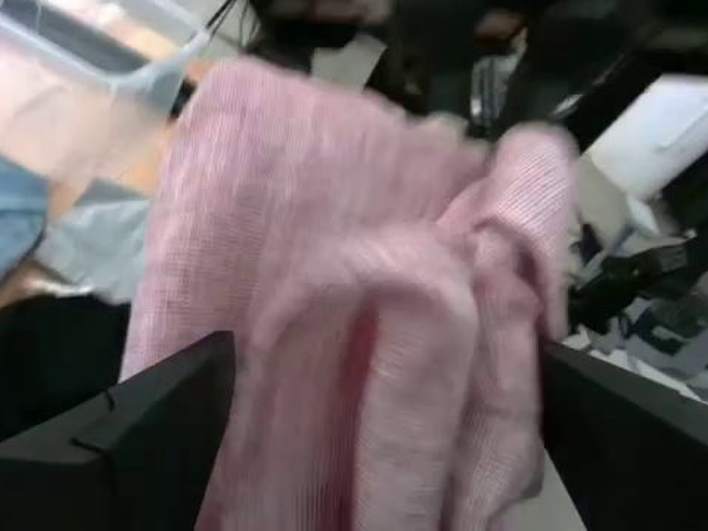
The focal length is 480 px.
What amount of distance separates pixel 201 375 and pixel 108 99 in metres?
0.399

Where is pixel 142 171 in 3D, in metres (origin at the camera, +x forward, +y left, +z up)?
(0.550, 0.248, 0.110)

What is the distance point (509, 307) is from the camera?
10.3 cm

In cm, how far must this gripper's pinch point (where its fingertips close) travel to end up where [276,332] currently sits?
2.4

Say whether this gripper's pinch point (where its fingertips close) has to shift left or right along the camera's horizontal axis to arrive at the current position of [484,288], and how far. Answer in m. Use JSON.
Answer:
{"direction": "right", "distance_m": 0.022}

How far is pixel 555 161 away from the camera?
0.115m

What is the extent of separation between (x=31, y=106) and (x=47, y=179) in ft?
0.246

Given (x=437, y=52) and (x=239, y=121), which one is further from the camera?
(x=437, y=52)

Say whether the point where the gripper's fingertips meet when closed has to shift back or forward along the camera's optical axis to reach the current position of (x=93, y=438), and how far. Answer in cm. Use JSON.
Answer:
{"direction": "back", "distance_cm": 5.1}

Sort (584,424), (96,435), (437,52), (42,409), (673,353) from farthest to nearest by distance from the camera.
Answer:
(673,353) → (42,409) → (437,52) → (584,424) → (96,435)

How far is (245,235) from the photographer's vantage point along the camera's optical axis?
0.109 m

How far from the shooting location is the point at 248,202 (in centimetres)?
10.9

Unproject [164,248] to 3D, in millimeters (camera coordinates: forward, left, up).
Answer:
(105, 42, 4)

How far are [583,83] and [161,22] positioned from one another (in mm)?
556

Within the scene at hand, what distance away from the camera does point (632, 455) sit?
2.91 inches

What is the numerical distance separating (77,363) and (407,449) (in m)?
0.326

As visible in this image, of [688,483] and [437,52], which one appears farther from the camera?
[437,52]

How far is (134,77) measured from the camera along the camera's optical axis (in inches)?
16.26

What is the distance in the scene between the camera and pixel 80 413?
6.6 centimetres

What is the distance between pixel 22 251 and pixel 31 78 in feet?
0.489

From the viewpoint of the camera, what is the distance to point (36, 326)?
33.8 cm

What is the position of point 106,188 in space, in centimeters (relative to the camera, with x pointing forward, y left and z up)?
(48.8, 25.8, 8.1)

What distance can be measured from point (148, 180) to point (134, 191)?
52 millimetres

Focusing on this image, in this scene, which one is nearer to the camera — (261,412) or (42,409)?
(261,412)

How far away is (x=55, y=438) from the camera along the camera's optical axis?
0.059 m

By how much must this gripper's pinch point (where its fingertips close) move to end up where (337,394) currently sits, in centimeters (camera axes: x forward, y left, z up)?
(0.1, 1.0, -1.0)

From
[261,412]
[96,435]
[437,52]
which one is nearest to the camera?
[96,435]
